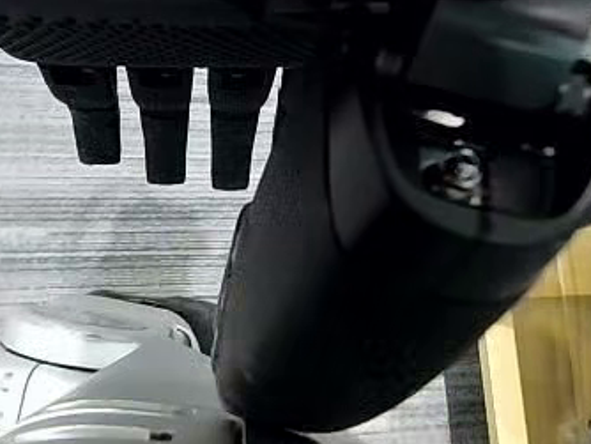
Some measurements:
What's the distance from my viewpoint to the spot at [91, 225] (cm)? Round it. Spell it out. Fifty-seven centimetres
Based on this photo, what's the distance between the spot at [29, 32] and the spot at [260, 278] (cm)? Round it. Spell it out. Five centimetres
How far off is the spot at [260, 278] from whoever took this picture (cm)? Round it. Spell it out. Eight centimetres
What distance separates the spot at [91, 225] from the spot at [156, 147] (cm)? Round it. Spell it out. Forty-three centimetres
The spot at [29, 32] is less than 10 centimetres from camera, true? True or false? True
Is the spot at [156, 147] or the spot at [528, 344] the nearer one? The spot at [156, 147]
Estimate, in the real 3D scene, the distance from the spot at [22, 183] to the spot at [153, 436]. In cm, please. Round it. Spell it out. Fifty-five centimetres
